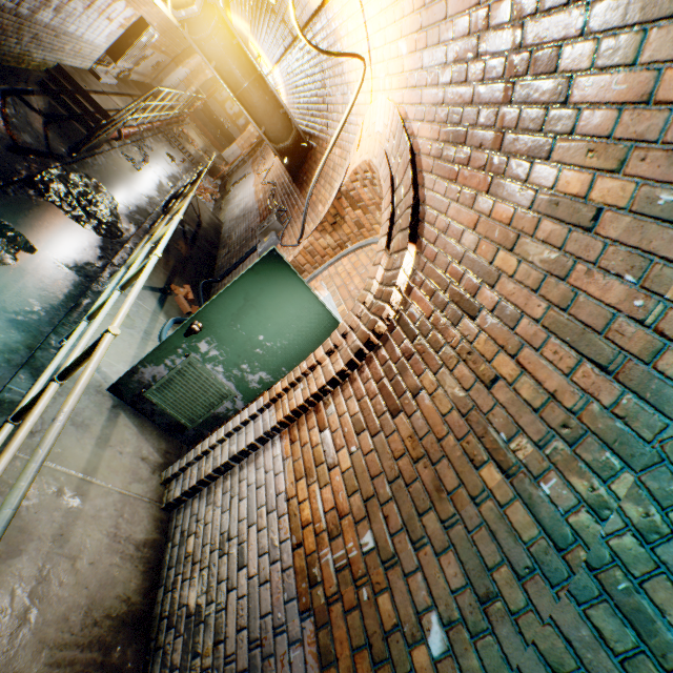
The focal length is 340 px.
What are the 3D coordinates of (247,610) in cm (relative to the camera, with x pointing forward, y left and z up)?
(194, 51, -158)

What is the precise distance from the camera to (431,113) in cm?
211

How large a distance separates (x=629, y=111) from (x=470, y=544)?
5.29 feet

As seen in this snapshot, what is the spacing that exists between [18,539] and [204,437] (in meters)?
1.59

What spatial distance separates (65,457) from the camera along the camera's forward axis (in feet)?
8.32

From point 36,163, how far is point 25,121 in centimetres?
112

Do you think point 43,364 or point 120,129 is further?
point 120,129

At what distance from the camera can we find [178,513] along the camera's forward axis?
289 centimetres

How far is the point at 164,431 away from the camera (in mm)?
3459

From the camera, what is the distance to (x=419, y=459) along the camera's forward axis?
1748 mm

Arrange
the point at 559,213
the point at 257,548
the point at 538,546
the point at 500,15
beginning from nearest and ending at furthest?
the point at 538,546, the point at 559,213, the point at 500,15, the point at 257,548

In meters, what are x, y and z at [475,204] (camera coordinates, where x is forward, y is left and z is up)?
(1.77, -0.73, 0.69)

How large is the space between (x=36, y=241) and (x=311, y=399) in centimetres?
525

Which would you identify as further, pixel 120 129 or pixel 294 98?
pixel 120 129

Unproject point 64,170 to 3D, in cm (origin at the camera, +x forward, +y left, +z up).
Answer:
(665, 537, 327)

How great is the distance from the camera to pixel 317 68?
479 centimetres

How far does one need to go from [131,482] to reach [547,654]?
2989 mm

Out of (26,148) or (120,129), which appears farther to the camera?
(120,129)

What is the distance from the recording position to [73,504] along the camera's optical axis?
239 centimetres

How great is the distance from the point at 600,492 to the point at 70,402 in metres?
2.08

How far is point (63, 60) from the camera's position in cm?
730

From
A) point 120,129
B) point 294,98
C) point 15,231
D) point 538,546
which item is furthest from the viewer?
point 120,129

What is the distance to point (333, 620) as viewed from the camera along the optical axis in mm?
1614
